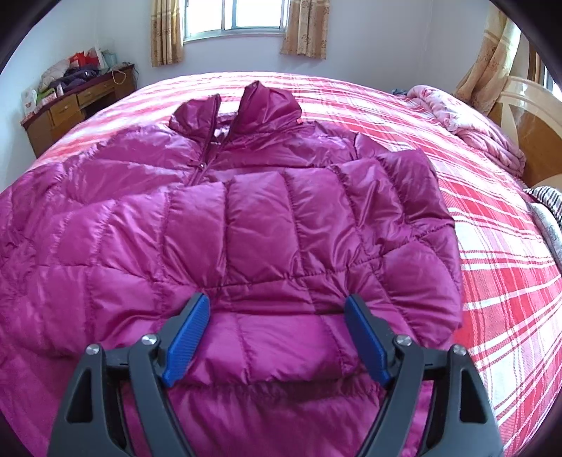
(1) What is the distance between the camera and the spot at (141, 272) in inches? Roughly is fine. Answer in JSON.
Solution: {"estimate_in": 4}
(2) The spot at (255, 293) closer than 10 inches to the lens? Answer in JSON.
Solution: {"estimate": true}
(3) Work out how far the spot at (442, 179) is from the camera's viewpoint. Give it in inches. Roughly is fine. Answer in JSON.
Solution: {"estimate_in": 10}
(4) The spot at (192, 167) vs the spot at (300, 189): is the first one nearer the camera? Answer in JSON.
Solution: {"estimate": false}
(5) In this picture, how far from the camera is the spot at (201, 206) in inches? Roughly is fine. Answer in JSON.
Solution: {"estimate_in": 5}
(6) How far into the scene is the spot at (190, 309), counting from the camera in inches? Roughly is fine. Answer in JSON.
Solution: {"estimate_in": 4}
